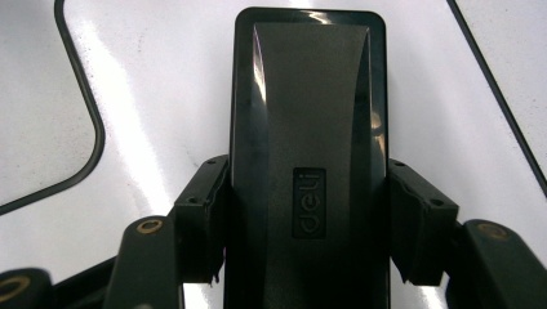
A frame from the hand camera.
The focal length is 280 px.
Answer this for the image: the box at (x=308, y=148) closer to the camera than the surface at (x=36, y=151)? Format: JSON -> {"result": true}
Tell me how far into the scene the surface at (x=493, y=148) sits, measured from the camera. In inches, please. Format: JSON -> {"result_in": 4.7}
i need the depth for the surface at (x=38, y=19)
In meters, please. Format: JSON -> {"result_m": 0.119}
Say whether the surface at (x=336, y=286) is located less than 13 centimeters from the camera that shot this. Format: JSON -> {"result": true}
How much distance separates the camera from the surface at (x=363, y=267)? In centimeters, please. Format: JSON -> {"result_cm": 7.2}
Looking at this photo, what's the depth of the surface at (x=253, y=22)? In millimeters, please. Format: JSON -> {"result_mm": 80}
